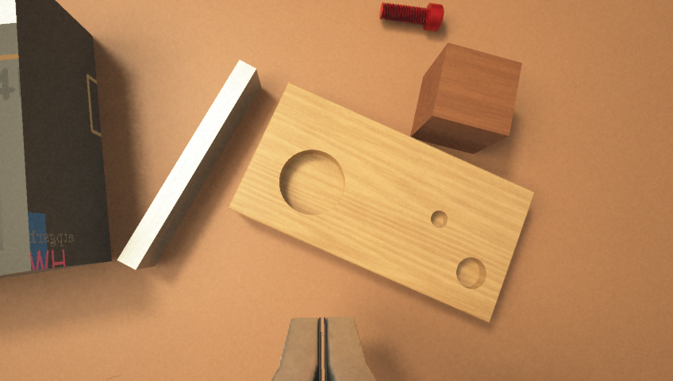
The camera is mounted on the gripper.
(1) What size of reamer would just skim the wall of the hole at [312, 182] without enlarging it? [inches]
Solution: 1.1
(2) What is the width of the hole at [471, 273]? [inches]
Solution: 0.5
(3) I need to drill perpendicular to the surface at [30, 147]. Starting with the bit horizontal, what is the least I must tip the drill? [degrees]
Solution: 0
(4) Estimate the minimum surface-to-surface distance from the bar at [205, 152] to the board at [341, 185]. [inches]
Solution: 0.6
